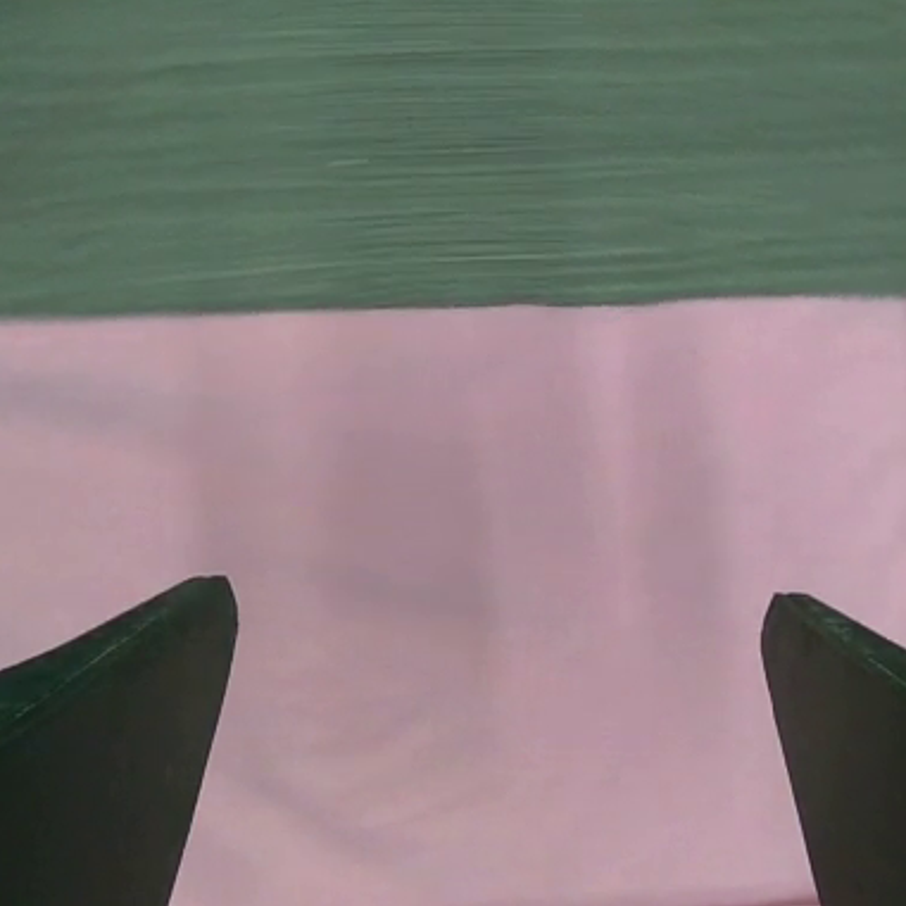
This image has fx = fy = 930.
Input: I need to line up with the pink cloth @ (510, 531). How far sideways in cm? Answer in JSON. Count right as positive.
Output: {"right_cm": 0.2}
Input: How far ahead of your fingertips is the pink cloth @ (510, 531), counting only the way the gripper faces in cm? Answer in JSON.
Output: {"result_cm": 9.0}
